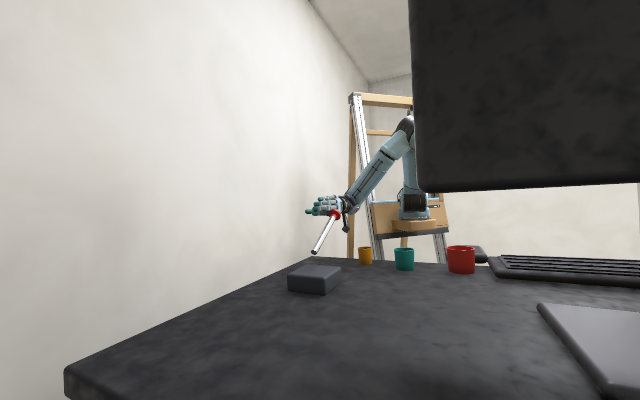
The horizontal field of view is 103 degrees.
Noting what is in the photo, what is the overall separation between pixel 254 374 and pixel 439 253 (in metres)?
1.360

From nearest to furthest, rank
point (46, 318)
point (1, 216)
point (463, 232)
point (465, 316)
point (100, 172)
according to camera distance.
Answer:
point (465, 316) → point (1, 216) → point (46, 318) → point (100, 172) → point (463, 232)

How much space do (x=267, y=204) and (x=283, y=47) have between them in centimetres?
105.8

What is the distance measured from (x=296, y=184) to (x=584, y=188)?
2971 millimetres

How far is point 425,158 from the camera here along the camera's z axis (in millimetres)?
464

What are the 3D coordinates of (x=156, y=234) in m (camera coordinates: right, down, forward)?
(-0.575, 0.121, 0.902)

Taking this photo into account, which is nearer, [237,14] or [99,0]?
[99,0]

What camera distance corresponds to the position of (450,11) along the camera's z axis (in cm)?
44.1

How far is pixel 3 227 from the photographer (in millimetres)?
593

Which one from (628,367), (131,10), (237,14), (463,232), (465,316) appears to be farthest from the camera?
(463,232)

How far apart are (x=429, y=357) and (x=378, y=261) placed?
2.016ft

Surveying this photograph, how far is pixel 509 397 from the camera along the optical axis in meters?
0.307

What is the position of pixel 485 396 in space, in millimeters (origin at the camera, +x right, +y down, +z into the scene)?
(200, 238, 311)

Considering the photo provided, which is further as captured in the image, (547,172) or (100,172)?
(100,172)

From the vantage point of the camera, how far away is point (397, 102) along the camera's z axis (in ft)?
5.245

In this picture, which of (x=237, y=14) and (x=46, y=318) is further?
(x=237, y=14)

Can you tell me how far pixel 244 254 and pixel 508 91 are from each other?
119.3 centimetres

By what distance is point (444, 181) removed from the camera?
0.450m

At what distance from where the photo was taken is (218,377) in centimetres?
36.9

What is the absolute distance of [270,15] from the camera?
157.8cm

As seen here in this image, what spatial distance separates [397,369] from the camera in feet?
1.206

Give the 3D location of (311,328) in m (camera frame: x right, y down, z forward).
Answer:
(-0.017, 0.250, 0.499)

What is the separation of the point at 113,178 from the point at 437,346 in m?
0.961
